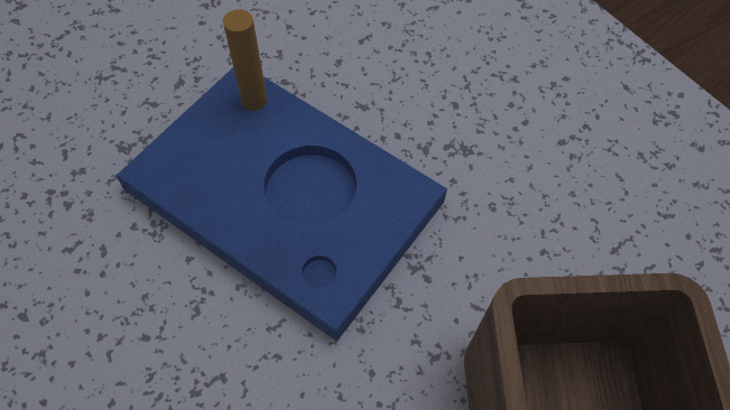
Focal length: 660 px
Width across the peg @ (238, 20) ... 11 mm
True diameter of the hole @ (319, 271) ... 13 mm
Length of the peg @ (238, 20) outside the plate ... 48 mm
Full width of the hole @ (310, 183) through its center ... 38 mm
